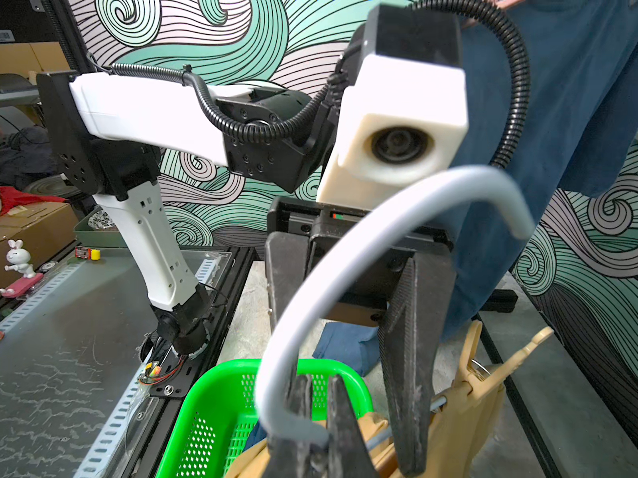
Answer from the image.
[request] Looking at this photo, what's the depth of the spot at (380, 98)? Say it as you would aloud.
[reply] eight centimetres
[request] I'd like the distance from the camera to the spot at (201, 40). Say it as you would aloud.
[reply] fifty-four centimetres
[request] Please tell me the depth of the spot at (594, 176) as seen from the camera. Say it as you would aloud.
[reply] forty-one centimetres
